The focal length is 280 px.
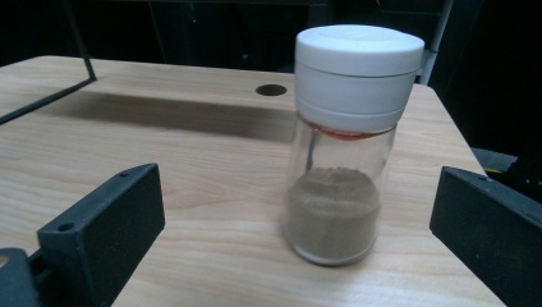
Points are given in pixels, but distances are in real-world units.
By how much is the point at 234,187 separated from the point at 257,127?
4.31 inches

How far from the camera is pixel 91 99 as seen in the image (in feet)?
1.289

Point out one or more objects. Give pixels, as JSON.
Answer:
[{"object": "spice jar", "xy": [343, 154]}]

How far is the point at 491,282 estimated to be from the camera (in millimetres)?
74

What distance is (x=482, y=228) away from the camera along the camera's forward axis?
0.075 meters

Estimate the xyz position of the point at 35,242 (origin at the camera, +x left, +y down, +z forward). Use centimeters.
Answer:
(16.3, 6.1, 19.1)

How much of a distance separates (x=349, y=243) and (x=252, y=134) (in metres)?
0.178

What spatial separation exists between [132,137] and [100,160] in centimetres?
4.7

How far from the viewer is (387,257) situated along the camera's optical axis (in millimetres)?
185

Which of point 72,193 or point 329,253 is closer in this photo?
point 329,253

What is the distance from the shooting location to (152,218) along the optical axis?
0.279ft

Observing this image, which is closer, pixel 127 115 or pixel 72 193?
pixel 72 193

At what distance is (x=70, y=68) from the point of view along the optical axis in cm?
49.3

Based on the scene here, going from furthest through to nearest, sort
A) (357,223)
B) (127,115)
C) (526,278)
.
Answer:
1. (127,115)
2. (357,223)
3. (526,278)

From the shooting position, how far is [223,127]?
1.084 feet

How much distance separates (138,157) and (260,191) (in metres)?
0.132

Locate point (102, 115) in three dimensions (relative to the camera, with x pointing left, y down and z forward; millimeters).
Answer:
(213, -48, 350)

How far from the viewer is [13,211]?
0.214m
